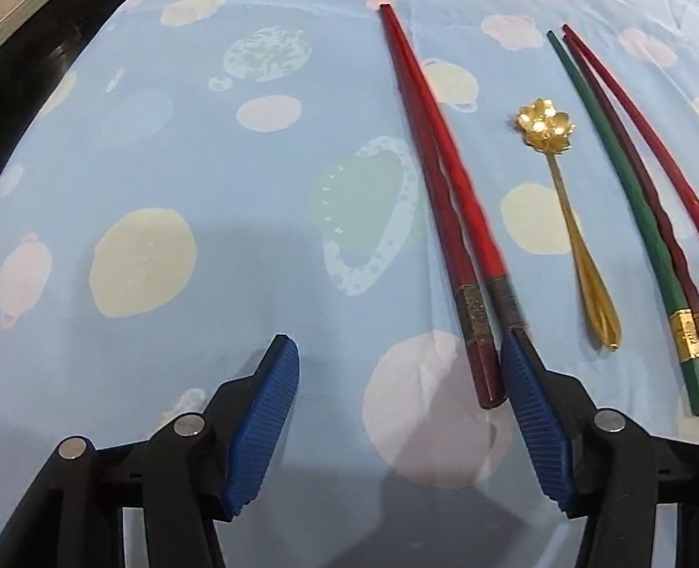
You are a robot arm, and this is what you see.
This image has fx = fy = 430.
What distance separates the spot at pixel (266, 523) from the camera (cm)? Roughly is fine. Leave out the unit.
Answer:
11
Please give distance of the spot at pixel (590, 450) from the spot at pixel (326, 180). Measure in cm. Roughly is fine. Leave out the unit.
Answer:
13
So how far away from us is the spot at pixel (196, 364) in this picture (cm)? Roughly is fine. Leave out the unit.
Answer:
13
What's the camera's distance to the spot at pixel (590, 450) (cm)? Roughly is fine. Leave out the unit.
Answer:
7
